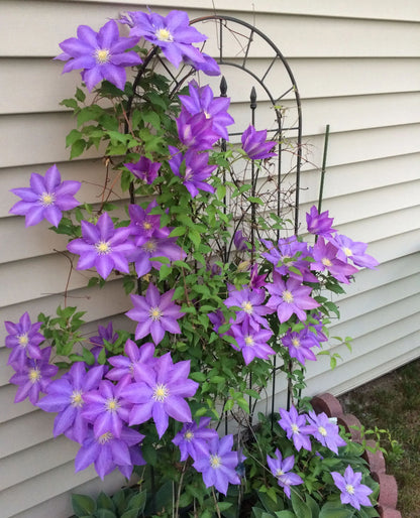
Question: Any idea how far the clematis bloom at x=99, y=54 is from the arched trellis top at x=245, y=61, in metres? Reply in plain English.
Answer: As the crow flies, the clematis bloom at x=99, y=54 to the arched trellis top at x=245, y=61 is 0.424 m.

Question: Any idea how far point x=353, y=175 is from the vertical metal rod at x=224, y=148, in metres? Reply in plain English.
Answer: As the crow flies, point x=353, y=175 to the vertical metal rod at x=224, y=148 is 0.530 m.

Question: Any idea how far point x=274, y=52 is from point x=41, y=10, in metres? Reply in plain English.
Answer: As the crow flies, point x=274, y=52 to point x=41, y=10 is 0.537 m.

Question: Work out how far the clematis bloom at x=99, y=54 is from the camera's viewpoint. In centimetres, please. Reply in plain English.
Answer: The distance between the lens and the clematis bloom at x=99, y=54 is 122.4 cm.

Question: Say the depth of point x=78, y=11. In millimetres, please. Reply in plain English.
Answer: Relative to the camera, point x=78, y=11 sits at a depth of 1315 mm.

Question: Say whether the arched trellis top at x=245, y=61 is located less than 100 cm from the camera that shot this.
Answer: No.

